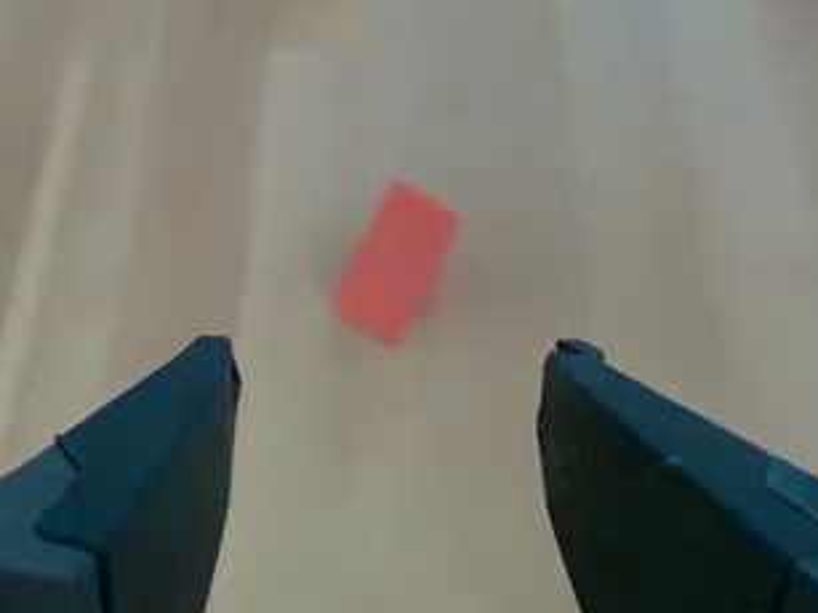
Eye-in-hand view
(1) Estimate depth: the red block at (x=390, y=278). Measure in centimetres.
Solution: 33.3 centimetres
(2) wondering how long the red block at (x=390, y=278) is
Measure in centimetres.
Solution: 5.9 centimetres
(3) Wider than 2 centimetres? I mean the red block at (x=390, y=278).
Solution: Yes
